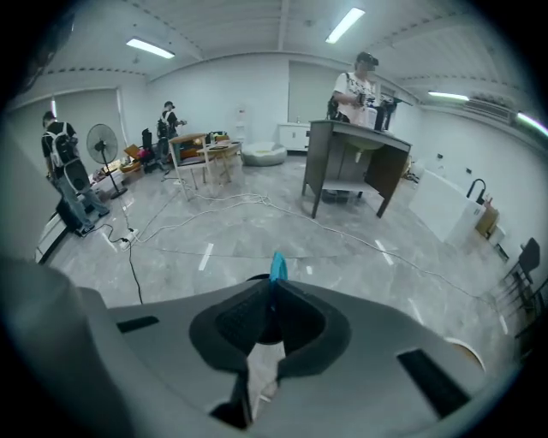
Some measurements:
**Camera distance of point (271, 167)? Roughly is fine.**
222 centimeters.

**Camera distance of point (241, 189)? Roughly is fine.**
149 centimeters.

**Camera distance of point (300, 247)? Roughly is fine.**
82 centimeters.

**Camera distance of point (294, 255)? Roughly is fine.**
77 centimeters.

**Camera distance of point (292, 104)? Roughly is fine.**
259 centimeters.

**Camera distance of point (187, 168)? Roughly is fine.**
107 centimeters.

